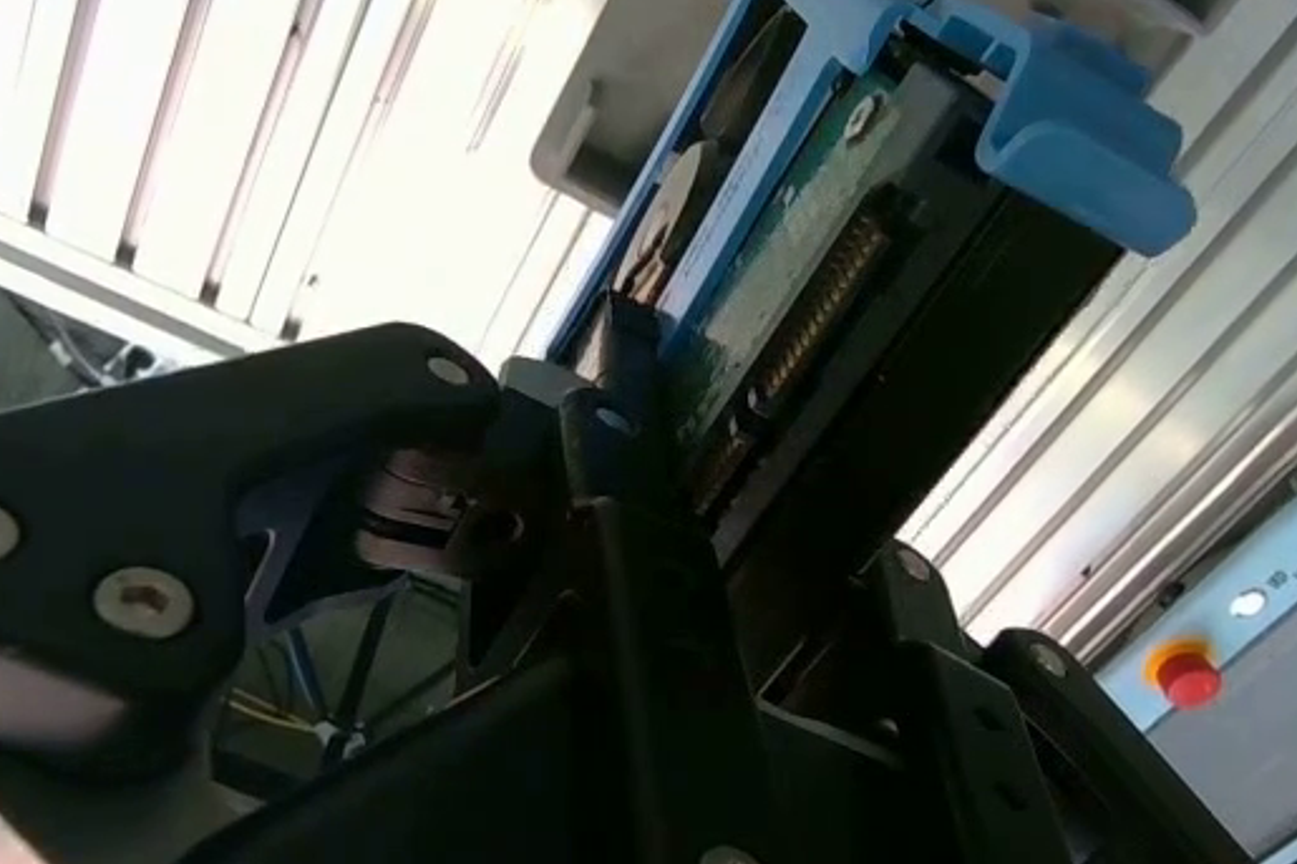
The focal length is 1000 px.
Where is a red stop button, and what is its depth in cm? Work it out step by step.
Pixel: (1187, 676)
Endpoints: (1157, 678), (1220, 678)
Apparent span = 1220 - 1157 = 63 px
Real span ~ 3.1 cm
Depth = focal length * real span / apparent span = 1000 * 3.1 / 63 = 49.2 cm
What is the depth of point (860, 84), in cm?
12.4
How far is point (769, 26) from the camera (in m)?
0.177
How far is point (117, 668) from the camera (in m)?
0.063
